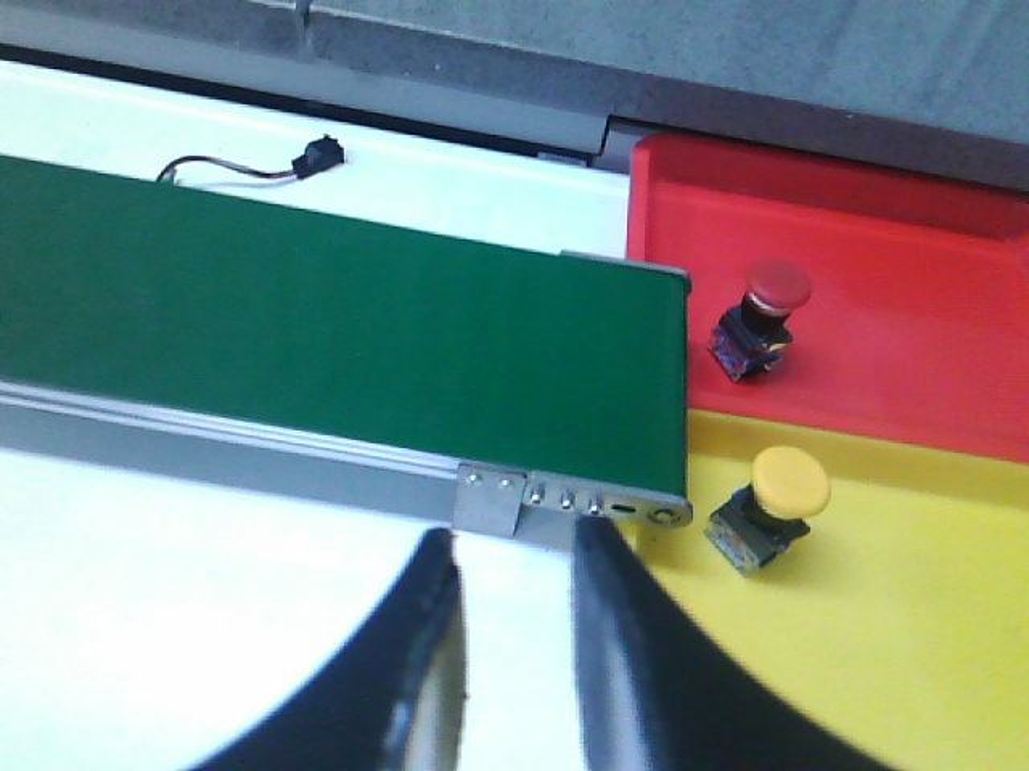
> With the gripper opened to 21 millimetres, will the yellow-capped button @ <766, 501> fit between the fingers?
No
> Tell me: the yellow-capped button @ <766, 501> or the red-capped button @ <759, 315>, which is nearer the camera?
The closer one is the yellow-capped button.
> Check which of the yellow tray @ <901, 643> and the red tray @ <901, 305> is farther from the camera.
The red tray, it's more distant.
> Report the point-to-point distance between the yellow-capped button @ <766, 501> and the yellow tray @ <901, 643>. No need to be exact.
roughly 120 millimetres
